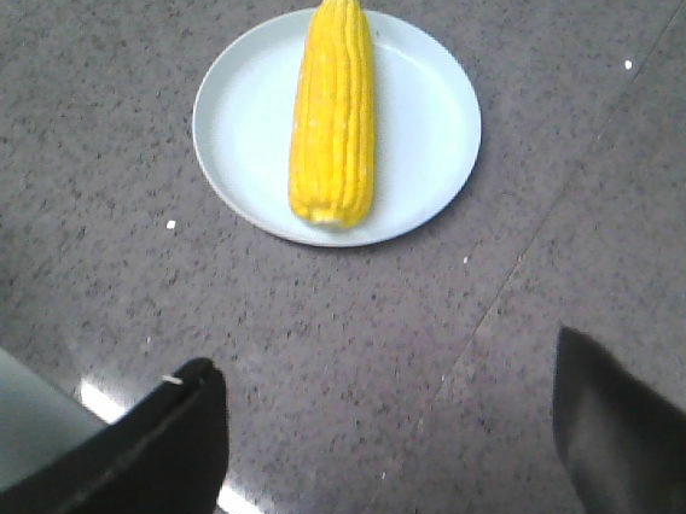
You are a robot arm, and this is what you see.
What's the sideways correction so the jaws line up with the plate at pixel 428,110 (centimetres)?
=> 2.6 cm to the right
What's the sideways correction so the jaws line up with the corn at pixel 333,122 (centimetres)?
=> 3.3 cm to the left
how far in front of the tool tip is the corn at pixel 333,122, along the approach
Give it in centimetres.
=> About 25.0 cm
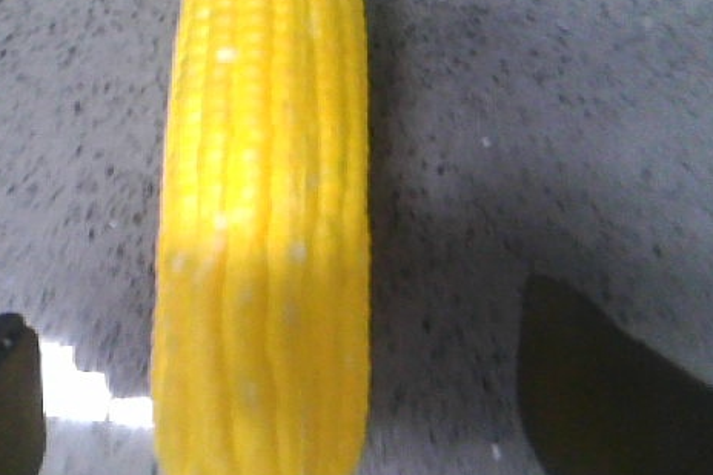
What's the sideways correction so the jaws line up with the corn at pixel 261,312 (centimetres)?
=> 0.5 cm to the left
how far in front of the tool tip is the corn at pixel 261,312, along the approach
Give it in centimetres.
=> About 3.8 cm
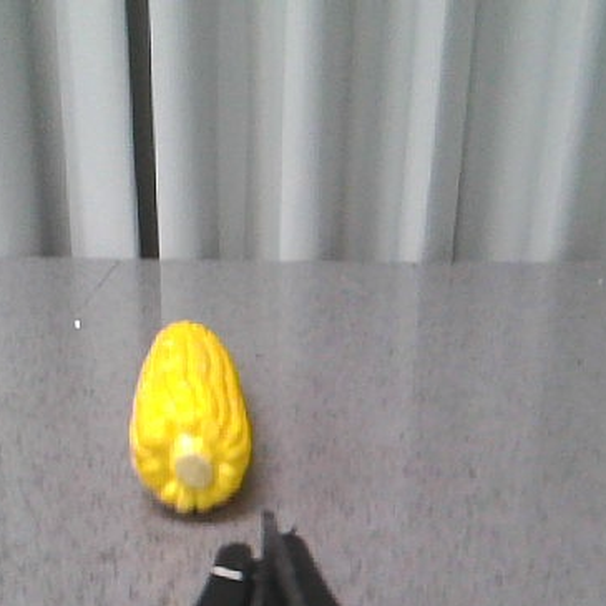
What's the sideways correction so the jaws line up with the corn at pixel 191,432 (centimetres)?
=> 2.8 cm to the left
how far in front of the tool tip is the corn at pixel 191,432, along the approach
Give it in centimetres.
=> About 19.4 cm
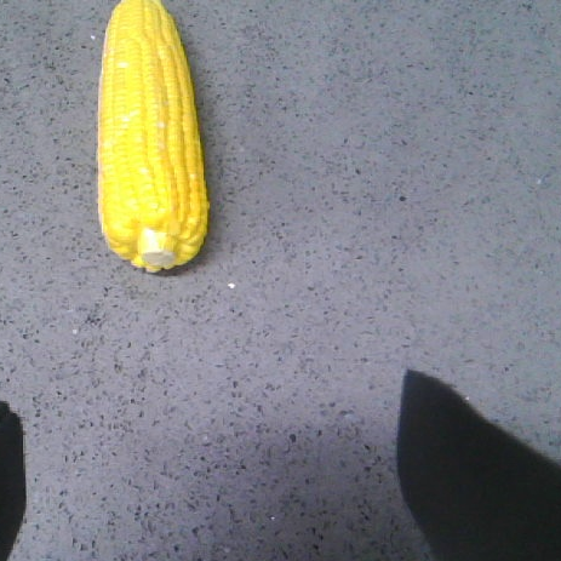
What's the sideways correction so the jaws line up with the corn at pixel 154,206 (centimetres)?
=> 2.5 cm to the left
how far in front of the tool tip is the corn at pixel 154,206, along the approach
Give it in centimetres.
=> About 15.0 cm
